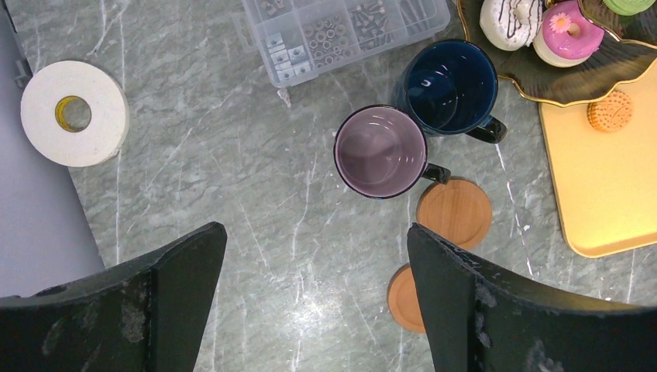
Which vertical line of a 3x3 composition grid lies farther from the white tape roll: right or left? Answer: Right
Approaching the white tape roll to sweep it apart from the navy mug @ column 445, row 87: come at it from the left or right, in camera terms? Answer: Right
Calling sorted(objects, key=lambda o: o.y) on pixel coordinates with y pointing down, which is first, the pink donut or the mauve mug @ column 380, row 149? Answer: The pink donut
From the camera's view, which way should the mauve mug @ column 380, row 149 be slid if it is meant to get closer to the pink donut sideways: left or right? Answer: Right
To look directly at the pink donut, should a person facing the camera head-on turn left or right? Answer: Left
